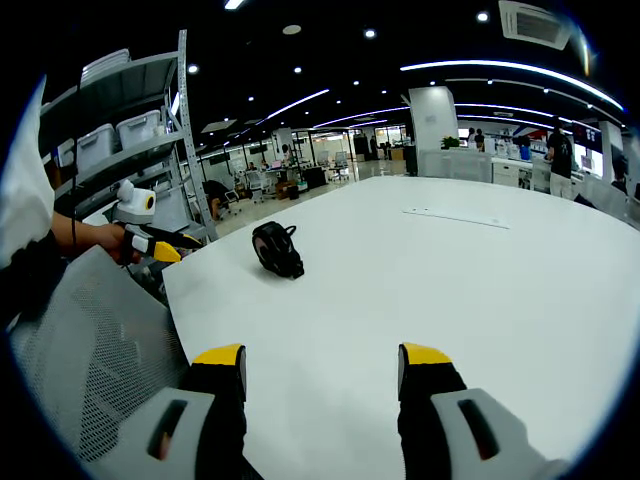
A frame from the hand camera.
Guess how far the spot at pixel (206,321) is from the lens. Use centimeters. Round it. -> The z-distance from the camera to the spot at pixel (206,321) is 27 centimeters.
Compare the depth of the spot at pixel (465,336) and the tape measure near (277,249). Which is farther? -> Ranking the spot at pixel (465,336) and the tape measure near (277,249) by depth, the farther comes out as the tape measure near (277,249).
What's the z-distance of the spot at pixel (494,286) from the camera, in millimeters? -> The distance from the camera to the spot at pixel (494,286) is 220 millimeters.
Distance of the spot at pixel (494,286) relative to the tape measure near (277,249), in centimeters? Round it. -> The distance separating the tape measure near (277,249) and the spot at pixel (494,286) is roughly 33 centimeters.
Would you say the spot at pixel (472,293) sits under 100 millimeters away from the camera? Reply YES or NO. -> NO
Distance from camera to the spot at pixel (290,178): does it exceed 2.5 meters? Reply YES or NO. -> YES
